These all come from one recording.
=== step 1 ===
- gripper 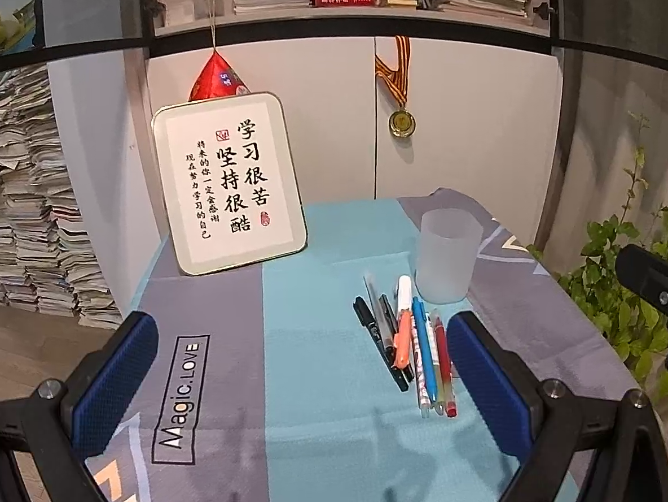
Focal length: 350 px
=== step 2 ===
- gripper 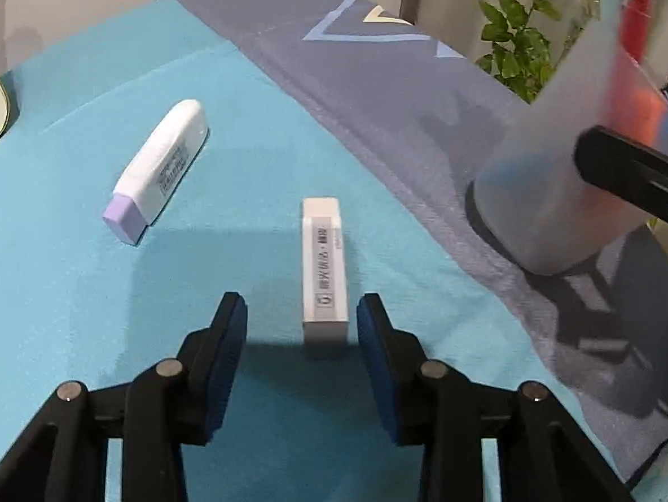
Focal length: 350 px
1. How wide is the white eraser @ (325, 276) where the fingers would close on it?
1.6 centimetres
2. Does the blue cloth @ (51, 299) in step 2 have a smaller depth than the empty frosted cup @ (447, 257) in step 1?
yes
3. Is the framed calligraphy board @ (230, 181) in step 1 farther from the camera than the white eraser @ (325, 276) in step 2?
yes
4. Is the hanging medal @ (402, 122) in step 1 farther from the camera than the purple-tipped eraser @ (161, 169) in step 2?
yes
